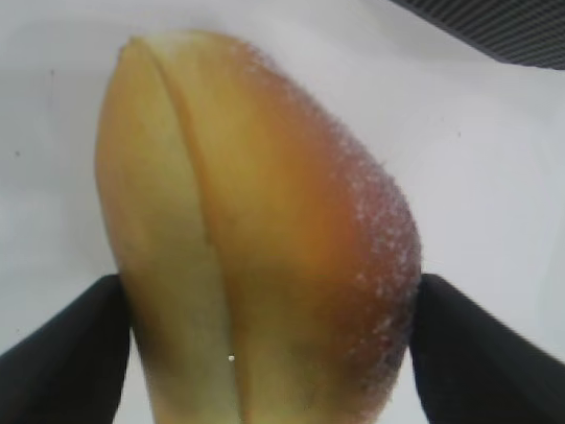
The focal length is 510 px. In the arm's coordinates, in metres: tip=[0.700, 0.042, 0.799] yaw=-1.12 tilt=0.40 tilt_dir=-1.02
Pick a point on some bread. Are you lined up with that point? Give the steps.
Bread: at (260, 257)
Spot straight below the gripper: (270, 311)
Offset right in the image ≈ -0.012 m
Offset up in the image ≈ 0.029 m
Image right, in the arm's axes = (cos(yaw), sin(yaw)) = (cos(-1.12), sin(-1.12)) = (0.436, -0.900)
Image up, in the arm's axes = (-sin(yaw), cos(yaw)) = (0.900, 0.436)
Move = offset right · image right + offset up · image up = -0.012 · (0.436, -0.900) + 0.029 · (0.900, 0.436) = (0.021, 0.023) m
Goal = tip + move = (0.700, 0.042) + (0.021, 0.023) = (0.721, 0.065) m
Length of the move = √(0.021² + 0.023²) = 0.031 m
Lined up (within 0.02 m)? 0.031 ≥ 0.02, so no
